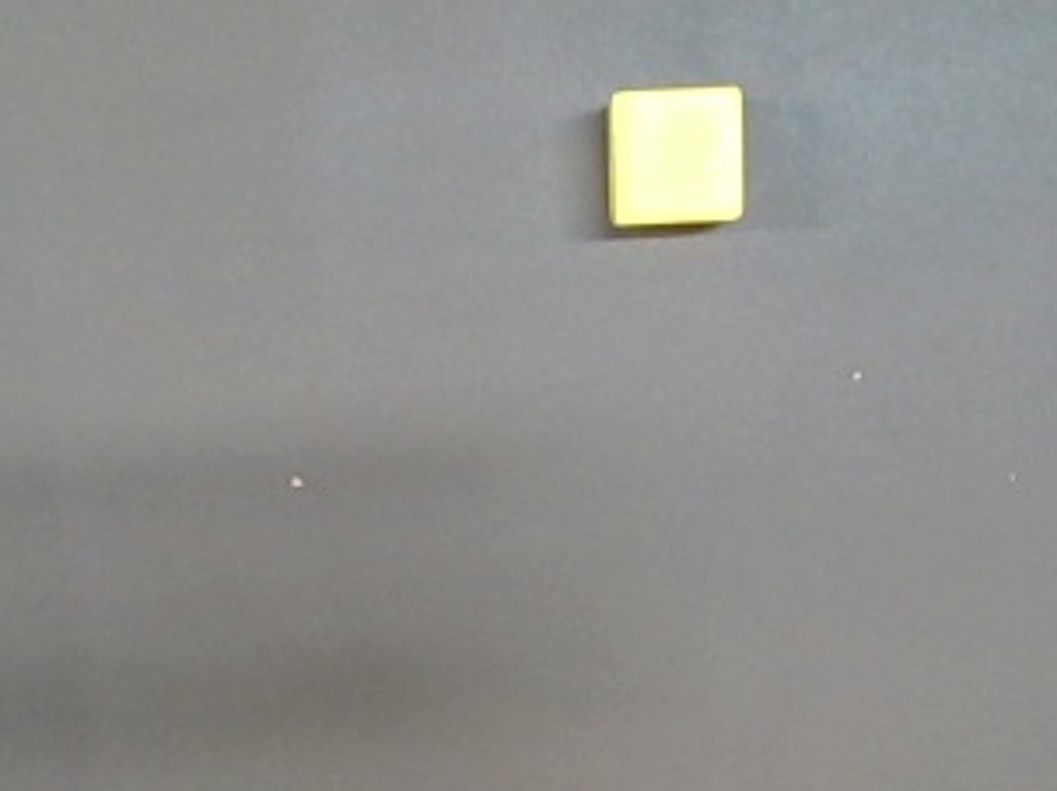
[INFO] the yellow block at <680, 159> aperture needed: 0.053 m
